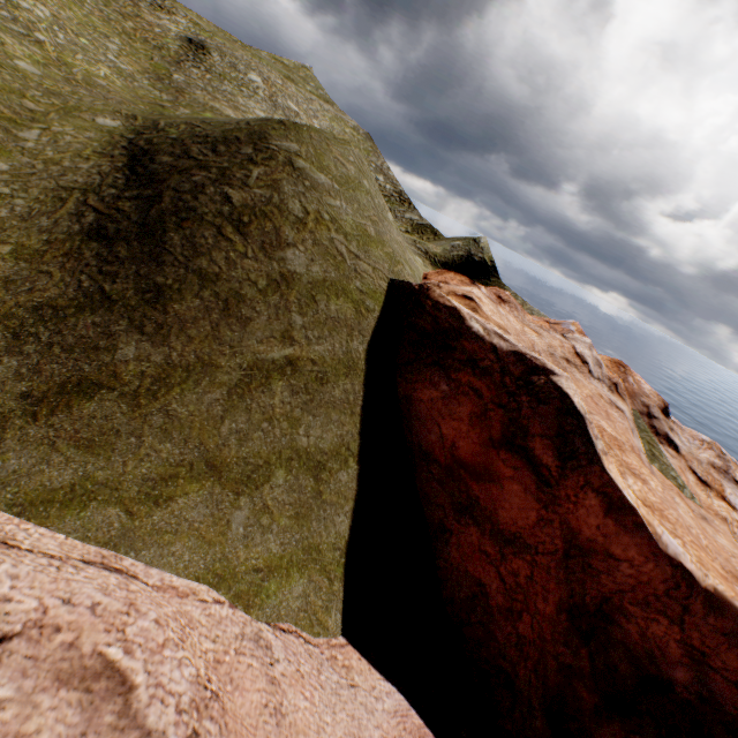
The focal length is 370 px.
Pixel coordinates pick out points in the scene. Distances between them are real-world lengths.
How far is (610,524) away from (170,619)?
14.4m

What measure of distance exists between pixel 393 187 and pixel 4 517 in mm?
49547

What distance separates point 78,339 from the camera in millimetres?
12227

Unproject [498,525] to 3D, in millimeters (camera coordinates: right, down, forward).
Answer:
(5301, 6385, 15078)

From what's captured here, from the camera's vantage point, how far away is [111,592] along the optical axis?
352 inches

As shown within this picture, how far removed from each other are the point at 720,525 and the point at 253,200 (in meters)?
33.4

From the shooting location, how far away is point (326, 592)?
12797mm

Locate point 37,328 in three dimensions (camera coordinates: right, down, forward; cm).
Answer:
(-1084, -134, 1207)

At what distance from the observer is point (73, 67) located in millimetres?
24453

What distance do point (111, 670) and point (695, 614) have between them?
18.3 meters

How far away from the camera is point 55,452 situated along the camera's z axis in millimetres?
10602

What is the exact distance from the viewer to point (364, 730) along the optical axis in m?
10.5

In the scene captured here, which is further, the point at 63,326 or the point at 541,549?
the point at 541,549

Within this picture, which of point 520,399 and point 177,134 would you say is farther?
point 177,134

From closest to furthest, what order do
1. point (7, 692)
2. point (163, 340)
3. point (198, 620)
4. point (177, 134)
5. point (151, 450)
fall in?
point (7, 692)
point (198, 620)
point (151, 450)
point (163, 340)
point (177, 134)

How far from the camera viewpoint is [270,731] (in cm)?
909

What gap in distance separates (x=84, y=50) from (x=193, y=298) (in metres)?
28.4

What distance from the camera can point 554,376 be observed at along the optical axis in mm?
15383

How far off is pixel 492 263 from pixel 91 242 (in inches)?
1314

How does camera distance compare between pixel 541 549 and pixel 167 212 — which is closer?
pixel 541 549

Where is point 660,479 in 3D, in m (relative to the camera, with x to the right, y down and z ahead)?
(18.19, 6.88, 23.05)

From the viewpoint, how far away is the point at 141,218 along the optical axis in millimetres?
14969

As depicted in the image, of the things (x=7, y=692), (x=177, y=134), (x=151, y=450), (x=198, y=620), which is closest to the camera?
(x=7, y=692)
